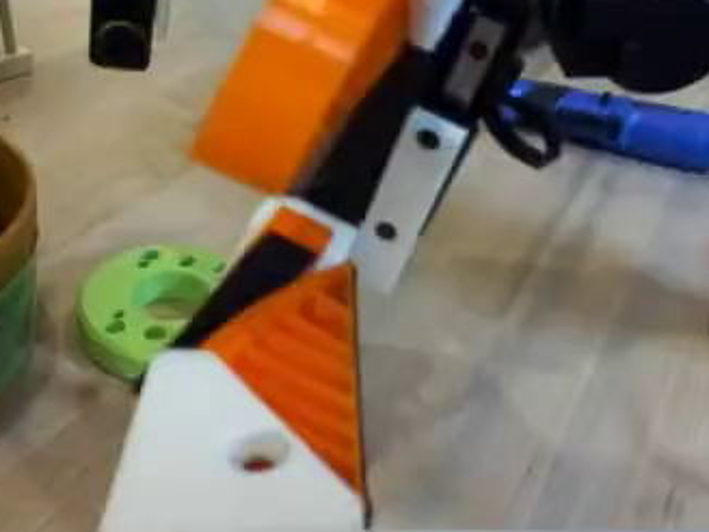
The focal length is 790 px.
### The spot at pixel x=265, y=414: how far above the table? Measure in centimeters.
20.9 cm

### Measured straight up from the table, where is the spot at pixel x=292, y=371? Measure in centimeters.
20.7 cm

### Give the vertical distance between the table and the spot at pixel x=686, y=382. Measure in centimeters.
0.0 cm

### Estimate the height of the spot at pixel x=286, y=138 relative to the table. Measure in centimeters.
21.6 cm

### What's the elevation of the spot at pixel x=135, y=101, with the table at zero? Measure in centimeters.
0.0 cm

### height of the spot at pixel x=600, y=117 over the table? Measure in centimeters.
3.1 cm

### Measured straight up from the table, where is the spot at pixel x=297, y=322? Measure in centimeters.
20.6 cm

